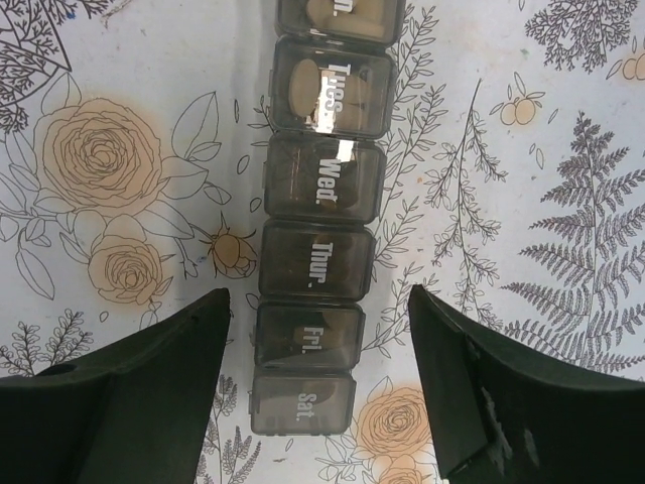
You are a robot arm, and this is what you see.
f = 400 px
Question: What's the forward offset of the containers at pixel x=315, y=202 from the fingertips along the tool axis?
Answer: About 0.6 inches.

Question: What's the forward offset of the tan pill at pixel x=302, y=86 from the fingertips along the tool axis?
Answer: About 1.4 inches.

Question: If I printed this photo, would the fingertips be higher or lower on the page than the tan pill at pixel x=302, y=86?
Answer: Lower.

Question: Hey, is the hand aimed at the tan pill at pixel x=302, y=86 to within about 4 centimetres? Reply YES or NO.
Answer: NO.

